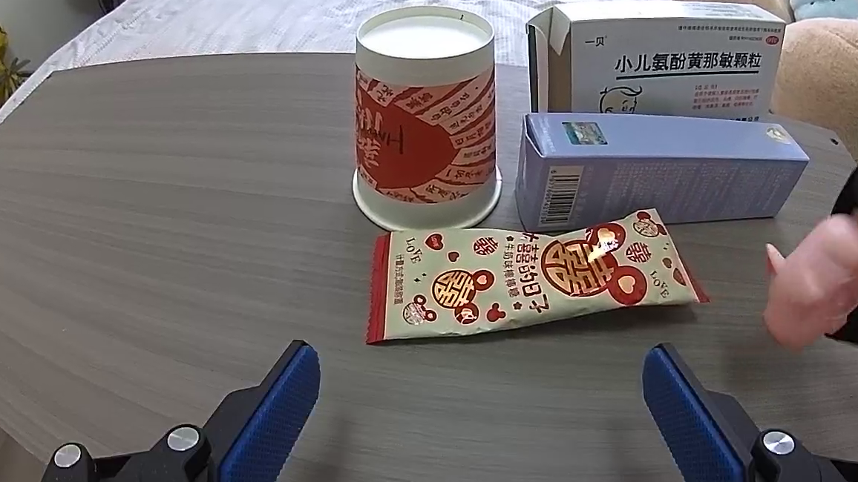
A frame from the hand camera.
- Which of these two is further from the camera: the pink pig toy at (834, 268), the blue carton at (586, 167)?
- I think the blue carton.
